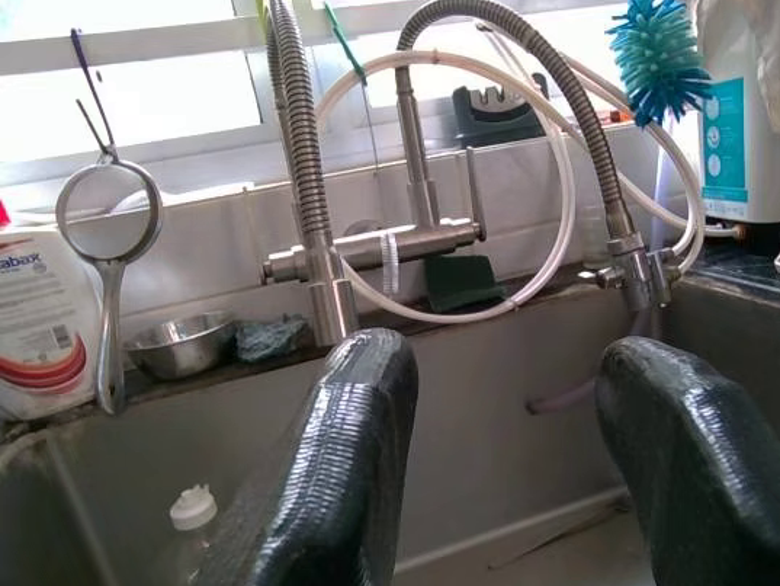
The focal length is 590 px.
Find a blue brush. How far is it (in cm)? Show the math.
Position in the image: (657, 55)
Endpoints: (615, 60), (692, 35)
Apparent size = sqrt((692 - 615)**2 + (60 - 35)**2) = 81 px
Actual size ~ 5.4 cm
Depth = focal length * actual size / apparent size = 590 * 5.4 / 81 = 39.3 cm
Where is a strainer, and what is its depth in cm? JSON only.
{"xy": [106, 223], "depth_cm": 45.5}
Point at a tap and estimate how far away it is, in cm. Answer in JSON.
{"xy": [305, 195], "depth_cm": 30.0}
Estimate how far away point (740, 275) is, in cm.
46.6
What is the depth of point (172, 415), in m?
0.458
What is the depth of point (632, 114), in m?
0.421
